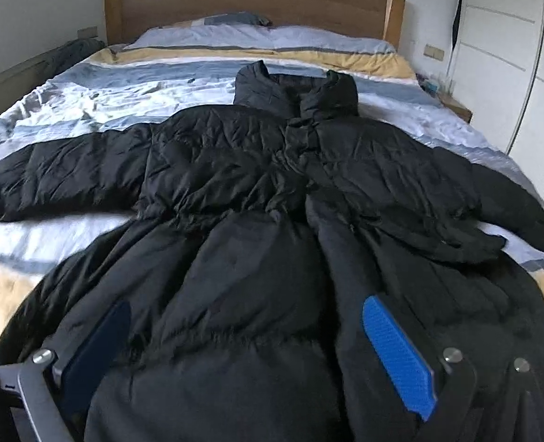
What's the distance from my viewpoint to the wooden headboard at (251, 5) in cm?
I'd say 132.8 cm.
What's the distance from my viewpoint to the long black puffer coat at (251, 178) in cm?
I'd say 32.2 cm.
What's the distance from my viewpoint to point (201, 249) in cm?
I'd say 23.8 cm.
What's the distance from my viewpoint to point (92, 437) in cm?
I'd say 10.6 cm.
What's the distance from my viewpoint to point (100, 299) in cm?
I'd say 19.2 cm.
What's the distance from my viewpoint to point (101, 101) in cm?
I'd say 66.8 cm.
